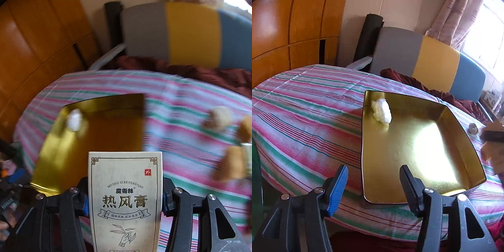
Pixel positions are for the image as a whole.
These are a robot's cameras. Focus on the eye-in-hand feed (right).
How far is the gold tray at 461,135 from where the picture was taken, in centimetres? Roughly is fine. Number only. 26
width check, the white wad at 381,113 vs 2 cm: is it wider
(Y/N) Y.
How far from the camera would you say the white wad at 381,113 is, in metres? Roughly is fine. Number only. 0.28
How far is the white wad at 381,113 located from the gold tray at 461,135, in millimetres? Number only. 231
